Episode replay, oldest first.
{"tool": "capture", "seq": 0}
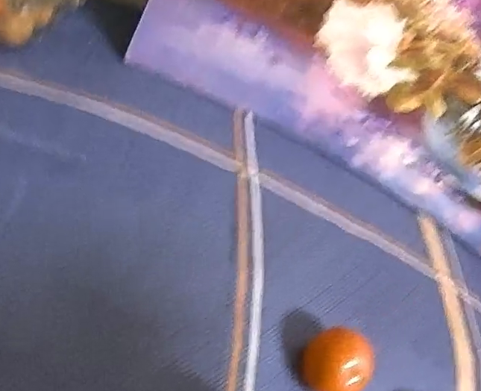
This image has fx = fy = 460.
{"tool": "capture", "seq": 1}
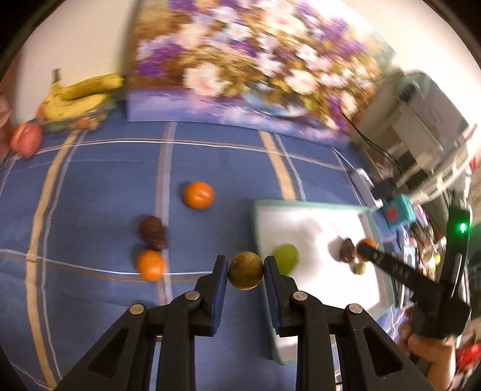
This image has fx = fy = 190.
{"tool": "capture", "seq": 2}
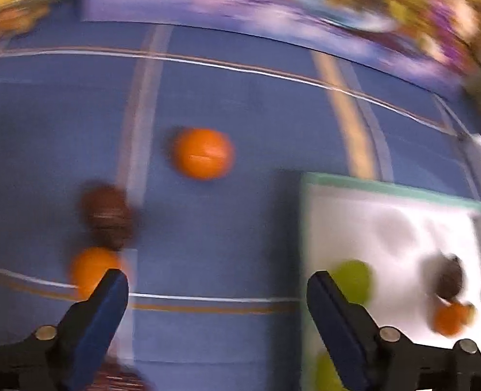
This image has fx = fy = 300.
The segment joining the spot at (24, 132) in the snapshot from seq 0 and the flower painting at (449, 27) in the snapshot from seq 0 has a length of 31 cm.
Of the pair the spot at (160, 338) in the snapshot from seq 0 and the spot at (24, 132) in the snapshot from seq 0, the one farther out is the spot at (24, 132) in the snapshot from seq 0.
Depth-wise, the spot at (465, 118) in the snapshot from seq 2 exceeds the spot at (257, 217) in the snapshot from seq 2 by 19 cm.
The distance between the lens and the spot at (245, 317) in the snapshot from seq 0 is 23 cm.
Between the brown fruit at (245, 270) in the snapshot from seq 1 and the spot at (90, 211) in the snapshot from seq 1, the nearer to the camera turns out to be the brown fruit at (245, 270) in the snapshot from seq 1.
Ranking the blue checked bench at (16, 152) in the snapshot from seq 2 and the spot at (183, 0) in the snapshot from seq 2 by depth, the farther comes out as the spot at (183, 0) in the snapshot from seq 2.
